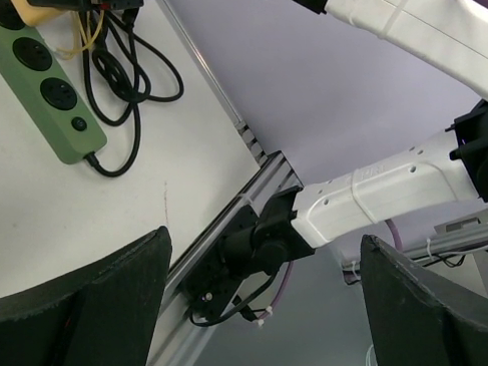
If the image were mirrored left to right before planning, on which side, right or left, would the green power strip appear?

right

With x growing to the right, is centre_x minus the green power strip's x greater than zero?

yes

